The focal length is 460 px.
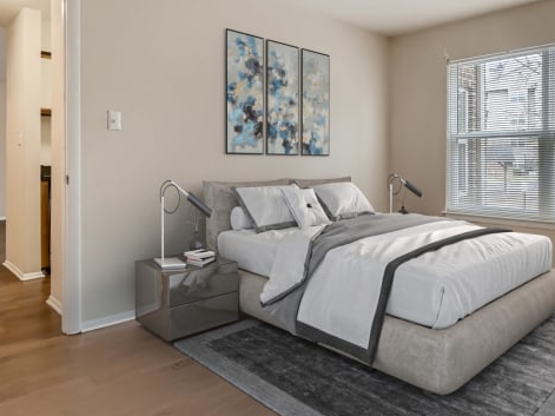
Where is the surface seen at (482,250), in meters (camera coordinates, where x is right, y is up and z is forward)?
(1.18, -0.24, 2.52)

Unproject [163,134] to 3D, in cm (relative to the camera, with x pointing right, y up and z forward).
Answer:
(-83, 56, 349)

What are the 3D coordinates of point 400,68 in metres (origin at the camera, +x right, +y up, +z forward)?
(1.43, 1.62, 5.05)

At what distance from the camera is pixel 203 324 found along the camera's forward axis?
3078mm

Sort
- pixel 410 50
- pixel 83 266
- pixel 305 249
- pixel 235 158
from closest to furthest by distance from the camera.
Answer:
pixel 305 249 < pixel 83 266 < pixel 235 158 < pixel 410 50

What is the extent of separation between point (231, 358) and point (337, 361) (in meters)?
0.59

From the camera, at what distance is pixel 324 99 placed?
448 cm

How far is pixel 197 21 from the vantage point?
3.57 m

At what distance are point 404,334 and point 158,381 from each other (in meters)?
1.27

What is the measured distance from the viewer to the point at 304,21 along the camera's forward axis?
14.0ft

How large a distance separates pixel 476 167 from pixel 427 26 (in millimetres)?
1646

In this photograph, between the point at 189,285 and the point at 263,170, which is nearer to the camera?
the point at 189,285

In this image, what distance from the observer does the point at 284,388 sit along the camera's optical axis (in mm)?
2319

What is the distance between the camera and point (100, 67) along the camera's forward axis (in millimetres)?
3149

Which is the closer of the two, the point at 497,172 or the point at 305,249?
the point at 305,249

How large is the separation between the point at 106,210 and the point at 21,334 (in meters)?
0.92

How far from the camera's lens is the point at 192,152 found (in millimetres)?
3655

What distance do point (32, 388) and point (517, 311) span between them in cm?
255

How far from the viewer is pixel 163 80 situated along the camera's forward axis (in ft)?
11.3

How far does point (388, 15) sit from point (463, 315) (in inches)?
131

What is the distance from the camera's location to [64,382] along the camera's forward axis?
255cm

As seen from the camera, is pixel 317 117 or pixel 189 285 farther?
pixel 317 117

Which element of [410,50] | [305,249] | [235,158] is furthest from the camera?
[410,50]
